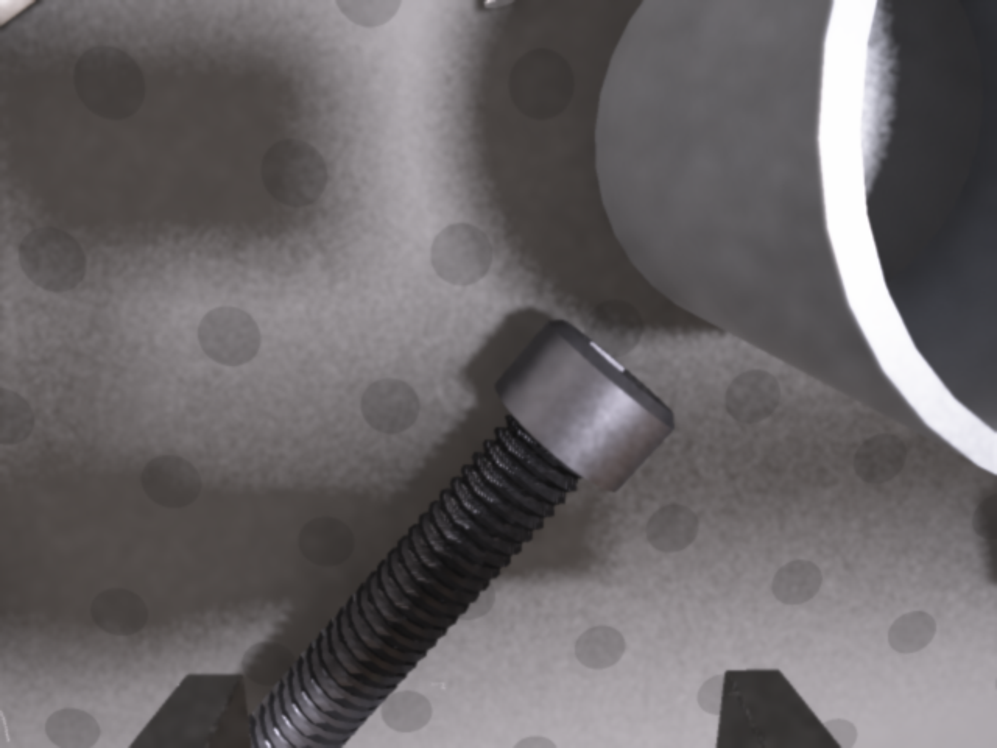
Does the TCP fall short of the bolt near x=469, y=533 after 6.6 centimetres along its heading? No
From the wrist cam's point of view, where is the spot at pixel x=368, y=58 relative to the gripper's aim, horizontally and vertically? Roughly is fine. Left 2 centimetres / up 10 centimetres
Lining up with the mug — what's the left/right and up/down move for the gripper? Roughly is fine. Right 3 centimetres / up 8 centimetres
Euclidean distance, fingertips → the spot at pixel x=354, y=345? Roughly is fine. 8 centimetres
